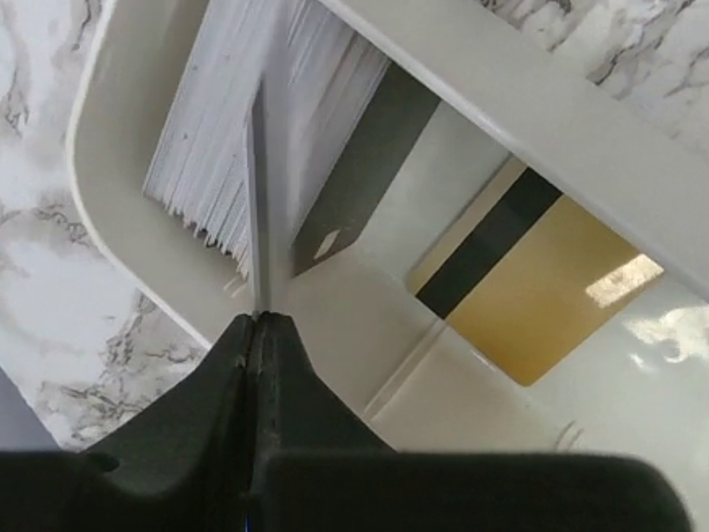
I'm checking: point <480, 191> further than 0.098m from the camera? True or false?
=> True
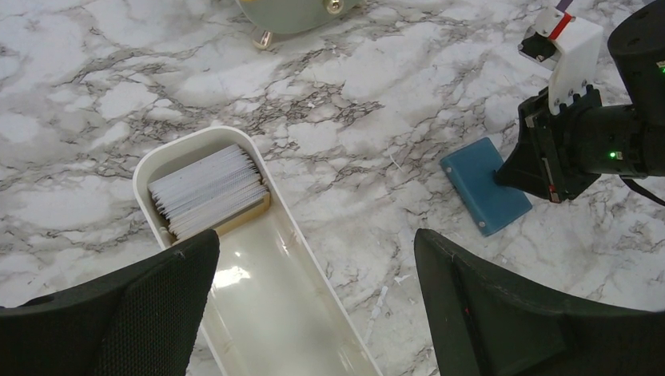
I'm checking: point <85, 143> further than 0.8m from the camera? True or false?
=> False
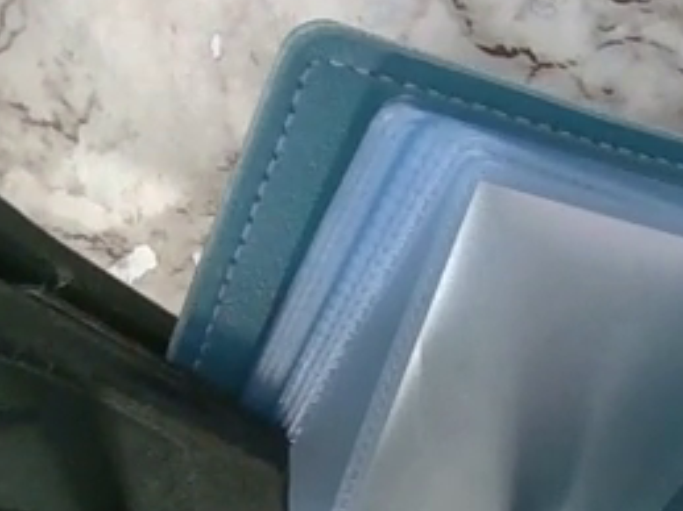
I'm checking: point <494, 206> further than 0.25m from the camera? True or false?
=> False
